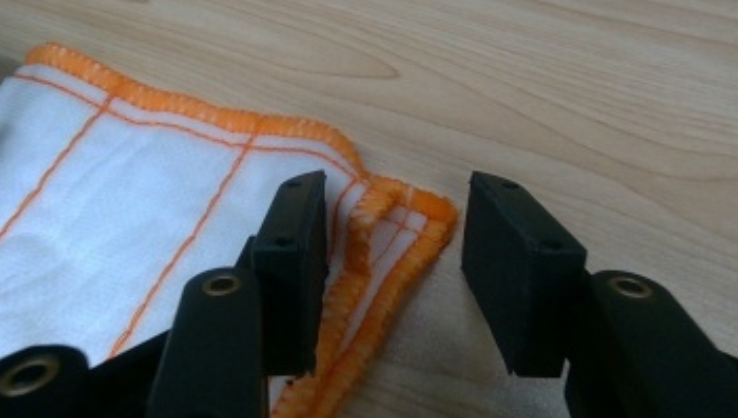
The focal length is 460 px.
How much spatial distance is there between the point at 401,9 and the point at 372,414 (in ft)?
0.410

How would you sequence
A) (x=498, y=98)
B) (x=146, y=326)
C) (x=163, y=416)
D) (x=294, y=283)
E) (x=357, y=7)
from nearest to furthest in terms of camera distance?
(x=163, y=416), (x=294, y=283), (x=146, y=326), (x=498, y=98), (x=357, y=7)

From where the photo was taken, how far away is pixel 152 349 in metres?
0.062

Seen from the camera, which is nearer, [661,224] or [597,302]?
[597,302]

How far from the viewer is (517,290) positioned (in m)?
0.073

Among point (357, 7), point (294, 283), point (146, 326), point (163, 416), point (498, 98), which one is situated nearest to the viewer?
point (163, 416)

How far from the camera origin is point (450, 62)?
0.466 feet

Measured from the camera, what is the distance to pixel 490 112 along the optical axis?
133mm

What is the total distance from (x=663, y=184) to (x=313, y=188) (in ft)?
0.304

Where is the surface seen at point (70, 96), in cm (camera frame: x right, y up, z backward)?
(-8.3, 3.1, -12.2)

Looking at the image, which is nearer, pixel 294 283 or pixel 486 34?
pixel 294 283

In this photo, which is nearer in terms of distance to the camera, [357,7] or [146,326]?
[146,326]

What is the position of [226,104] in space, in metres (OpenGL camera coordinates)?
(-0.044, 0.032, -0.137)

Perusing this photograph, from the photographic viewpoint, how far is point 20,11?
0.530 ft

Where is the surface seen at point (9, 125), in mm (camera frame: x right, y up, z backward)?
(-98, 23, -119)

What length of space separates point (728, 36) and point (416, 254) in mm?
123

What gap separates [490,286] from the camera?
0.084m

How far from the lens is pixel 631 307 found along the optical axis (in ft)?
0.208

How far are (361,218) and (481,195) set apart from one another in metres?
0.028

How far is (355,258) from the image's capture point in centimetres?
10.7

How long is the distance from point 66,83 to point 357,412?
11.7cm

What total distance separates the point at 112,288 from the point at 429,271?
73mm

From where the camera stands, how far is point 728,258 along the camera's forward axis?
0.111m
